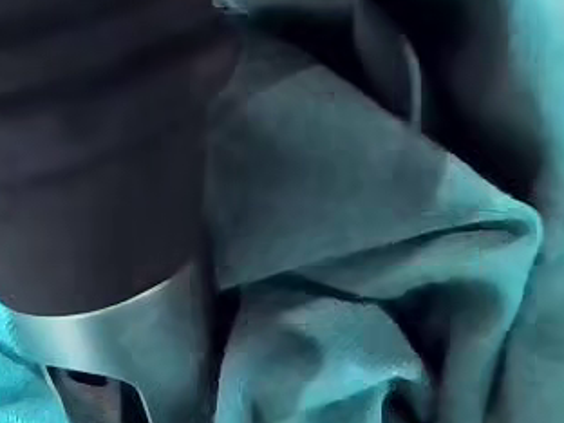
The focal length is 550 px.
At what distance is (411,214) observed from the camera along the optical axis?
78 millimetres

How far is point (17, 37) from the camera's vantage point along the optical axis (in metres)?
0.05

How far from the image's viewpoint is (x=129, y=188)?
61mm

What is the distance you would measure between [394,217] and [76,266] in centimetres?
4.3

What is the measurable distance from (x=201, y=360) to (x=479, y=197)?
45mm

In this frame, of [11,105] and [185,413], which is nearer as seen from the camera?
[11,105]

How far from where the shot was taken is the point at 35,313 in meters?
0.07

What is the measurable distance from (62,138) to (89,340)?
0.086ft

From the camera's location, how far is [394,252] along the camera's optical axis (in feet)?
0.26

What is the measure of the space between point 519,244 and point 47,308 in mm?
63

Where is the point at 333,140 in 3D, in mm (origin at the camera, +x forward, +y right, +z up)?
(78, 7, 10)

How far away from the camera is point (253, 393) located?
0.07m

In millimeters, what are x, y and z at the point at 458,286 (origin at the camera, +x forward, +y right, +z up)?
(81, 25, -11)

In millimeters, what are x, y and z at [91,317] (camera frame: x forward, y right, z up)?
(65, -23, -13)

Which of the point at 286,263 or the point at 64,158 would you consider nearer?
the point at 64,158

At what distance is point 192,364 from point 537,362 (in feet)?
0.17

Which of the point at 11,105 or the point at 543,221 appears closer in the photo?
the point at 11,105

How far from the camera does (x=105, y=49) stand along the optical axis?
0.05 meters

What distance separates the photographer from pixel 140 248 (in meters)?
0.06

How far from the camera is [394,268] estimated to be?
3.12 inches
